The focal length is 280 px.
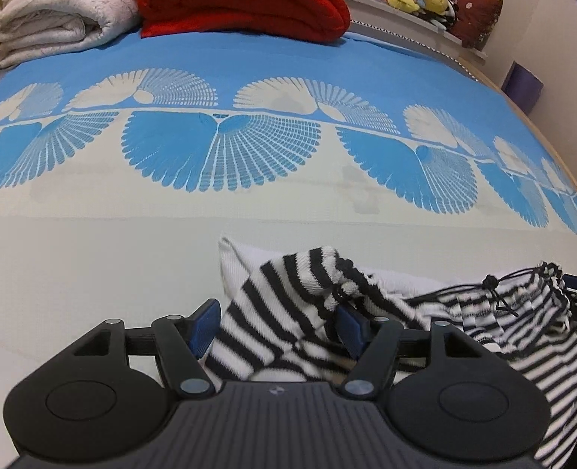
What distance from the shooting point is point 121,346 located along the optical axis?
7.0cm

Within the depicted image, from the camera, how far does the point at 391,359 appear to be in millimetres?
72

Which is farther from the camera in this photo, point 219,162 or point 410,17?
point 410,17

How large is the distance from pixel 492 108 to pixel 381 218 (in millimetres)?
881

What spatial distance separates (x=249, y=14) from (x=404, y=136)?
1.725 ft

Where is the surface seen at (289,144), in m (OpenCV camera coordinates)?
(0.002, -0.116, 0.348)

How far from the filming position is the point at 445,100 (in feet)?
2.004

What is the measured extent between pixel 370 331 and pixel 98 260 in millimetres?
232

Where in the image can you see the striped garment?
[288, 325]

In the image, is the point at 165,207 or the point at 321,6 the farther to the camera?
the point at 321,6

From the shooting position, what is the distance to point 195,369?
0.214ft

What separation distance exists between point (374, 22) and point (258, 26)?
0.745 meters

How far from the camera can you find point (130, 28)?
534mm

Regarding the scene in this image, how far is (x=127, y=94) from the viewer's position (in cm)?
36.4

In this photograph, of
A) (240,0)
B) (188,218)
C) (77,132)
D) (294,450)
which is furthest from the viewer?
(240,0)

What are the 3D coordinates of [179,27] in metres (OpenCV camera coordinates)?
(-0.283, -0.551, 0.548)

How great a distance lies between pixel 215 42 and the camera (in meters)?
0.542

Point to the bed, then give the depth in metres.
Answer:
[99,273], 0.204 metres

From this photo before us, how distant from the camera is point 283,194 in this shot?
295 mm
